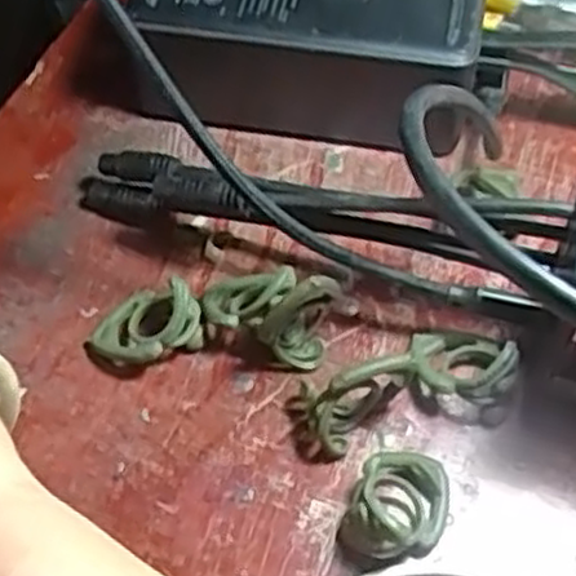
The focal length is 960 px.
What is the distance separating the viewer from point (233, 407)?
1.029 feet

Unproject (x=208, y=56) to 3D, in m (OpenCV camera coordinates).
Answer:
(-0.030, -0.085, 0.357)

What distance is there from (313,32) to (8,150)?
0.129 meters

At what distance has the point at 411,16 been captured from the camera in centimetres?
34.4

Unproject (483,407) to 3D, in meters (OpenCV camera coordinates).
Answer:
(0.063, 0.038, 0.306)

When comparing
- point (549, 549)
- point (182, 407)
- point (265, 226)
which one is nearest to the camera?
point (549, 549)

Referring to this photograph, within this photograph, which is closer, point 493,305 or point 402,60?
point 493,305

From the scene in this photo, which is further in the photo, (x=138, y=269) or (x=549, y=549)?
(x=138, y=269)

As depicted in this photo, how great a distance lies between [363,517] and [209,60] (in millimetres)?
181

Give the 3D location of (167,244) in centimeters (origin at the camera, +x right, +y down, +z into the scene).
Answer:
(-4.5, -1.6, 35.4)

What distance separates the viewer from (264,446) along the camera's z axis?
0.306 meters

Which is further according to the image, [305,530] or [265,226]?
[265,226]

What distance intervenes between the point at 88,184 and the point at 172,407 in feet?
0.338

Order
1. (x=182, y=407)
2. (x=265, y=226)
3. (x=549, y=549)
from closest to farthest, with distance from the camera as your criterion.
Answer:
(x=549, y=549) < (x=182, y=407) < (x=265, y=226)

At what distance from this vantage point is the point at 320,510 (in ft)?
0.963

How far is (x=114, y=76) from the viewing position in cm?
40.1

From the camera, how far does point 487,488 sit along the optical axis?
0.972 feet

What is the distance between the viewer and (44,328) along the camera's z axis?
0.332 metres

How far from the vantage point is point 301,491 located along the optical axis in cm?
29.7

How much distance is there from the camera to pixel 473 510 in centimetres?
29.1

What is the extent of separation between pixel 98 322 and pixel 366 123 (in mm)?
126

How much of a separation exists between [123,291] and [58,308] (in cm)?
2.3

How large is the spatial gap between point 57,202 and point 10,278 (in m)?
0.038
